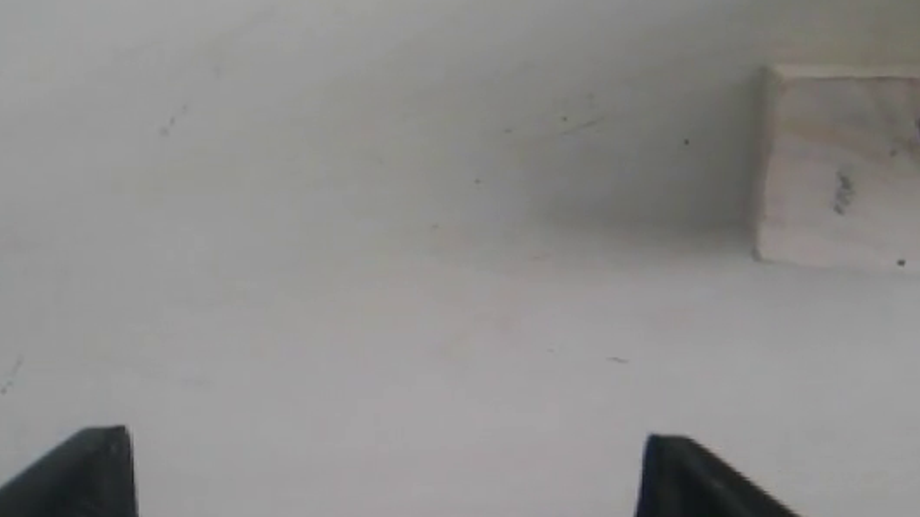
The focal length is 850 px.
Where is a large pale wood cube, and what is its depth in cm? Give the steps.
Pixel: (853, 136)
Opposite edges: (849, 268), (851, 70)
Apparent size = √((851 − 849)² + (268 − 70)²) = 198 px
Physical size ≈ 3.9 cm
Distance = focal length × physical size / apparent size = 850 × 3.9 / 198 = 16.7 cm
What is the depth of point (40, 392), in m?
0.313
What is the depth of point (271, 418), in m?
0.281
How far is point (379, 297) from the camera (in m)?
0.256
